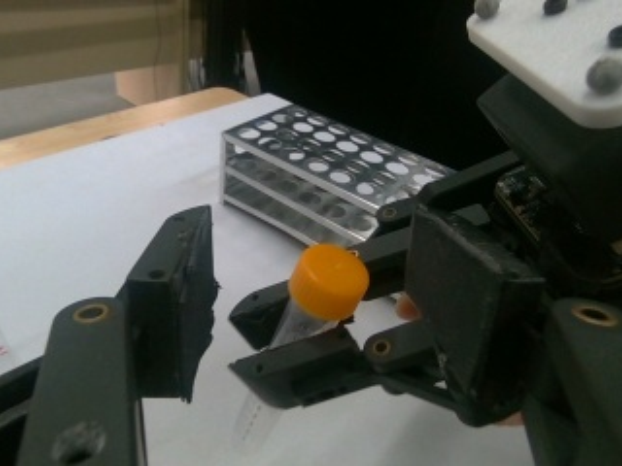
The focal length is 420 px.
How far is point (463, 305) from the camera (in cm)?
7.5
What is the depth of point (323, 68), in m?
1.296
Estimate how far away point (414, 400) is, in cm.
25.4
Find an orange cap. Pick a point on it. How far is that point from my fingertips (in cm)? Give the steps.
Where the fingertips would meet: at (305, 240), depth ≈ 11.2 cm
Orange cap: at (329, 276), depth ≈ 11.7 cm
Forward = object depth - fingertip depth = 11.7 - 11.2 = 0.5 cm
Right of the fingertips ≈ 0.7 cm
Down from the fingertips ≈ 1.0 cm
Distance = √(forward² + right² + down²) = √(0.5² + 0.7² + 1.0²) = 1.3 cm
